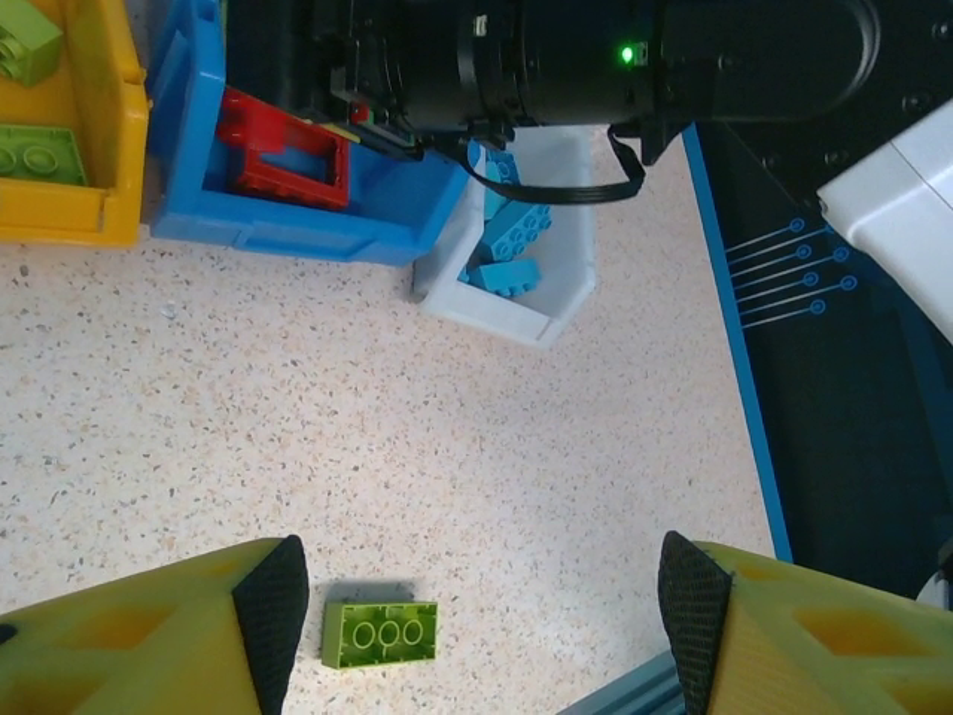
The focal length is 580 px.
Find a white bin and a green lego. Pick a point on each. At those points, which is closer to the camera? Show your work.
White bin: pixel (514, 306), depth ≈ 41.6 cm
Green lego: pixel (380, 632), depth ≈ 31.7 cm
Compare the depths: 31.7 < 41.6
Closer to the camera: green lego
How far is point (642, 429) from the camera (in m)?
0.563
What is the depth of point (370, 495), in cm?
35.8
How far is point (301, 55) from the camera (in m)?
0.230
